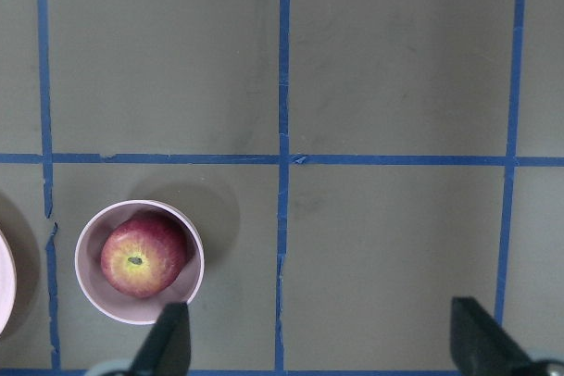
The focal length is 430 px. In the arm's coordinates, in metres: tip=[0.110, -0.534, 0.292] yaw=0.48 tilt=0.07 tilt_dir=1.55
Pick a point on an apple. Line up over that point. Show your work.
Apple: at (144, 251)
Where the gripper would land: (290, 199)
Offset right in the picture ~ -0.133 m
Offset up in the picture ~ -0.035 m
Picture right, in the arm's axes = (cos(yaw), sin(yaw)) = (cos(0.48), sin(0.48)) = (0.887, 0.462)
Picture up, in the arm's axes = (-sin(yaw), cos(yaw)) = (-0.462, 0.887)
Move = offset right * picture right + offset up * picture up = -0.133 * (0.887, 0.462) + (-0.035) * (-0.462, 0.887) = (-0.102, -0.092) m
Goal = tip + move = (0.110, -0.534) + (-0.102, -0.092) = (0.008, -0.626) m
Length of the move = sqrt((-0.102)**2 + (-0.092)**2) = 0.137 m
Lined up before moving (within 0.02 m)? 0.137 >= 0.02, so no
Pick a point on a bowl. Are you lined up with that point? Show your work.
Bowl: at (126, 308)
Where the gripper would land: (290, 199)
Offset right in the picture ~ -0.161 m
Offset up in the picture ~ -0.098 m
Picture right, in the arm's axes = (cos(yaw), sin(yaw)) = (cos(0.48), sin(0.48)) = (0.887, 0.462)
Picture up, in the arm's axes = (-sin(yaw), cos(yaw)) = (-0.462, 0.887)
Move = offset right * picture right + offset up * picture up = -0.161 * (0.887, 0.462) + (-0.098) * (-0.462, 0.887) = (-0.098, -0.161) m
Goal = tip + move = (0.110, -0.534) + (-0.098, -0.161) = (0.012, -0.695) m
Length of the move = sqrt((-0.098)**2 + (-0.161)**2) = 0.188 m
Lined up (within 0.02 m)? 0.188 >= 0.02, so no
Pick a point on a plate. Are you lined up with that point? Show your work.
Plate: at (0, 262)
Where the gripper would land: (290, 199)
Offset right in the picture ~ -0.305 m
Offset up in the picture ~ -0.059 m
Picture right, in the arm's axes = (cos(yaw), sin(yaw)) = (cos(0.48), sin(0.48)) = (0.887, 0.462)
Picture up, in the arm's axes = (-sin(yaw), cos(yaw)) = (-0.462, 0.887)
Move = offset right * picture right + offset up * picture up = -0.305 * (0.887, 0.462) + (-0.059) * (-0.462, 0.887) = (-0.243, -0.193) m
Goal = tip + move = (0.110, -0.534) + (-0.243, -0.193) = (-0.133, -0.727) m
Length of the move = sqrt((-0.243)**2 + (-0.193)**2) = 0.310 m
Lined up (within 0.02 m)? 0.310 >= 0.02, so no
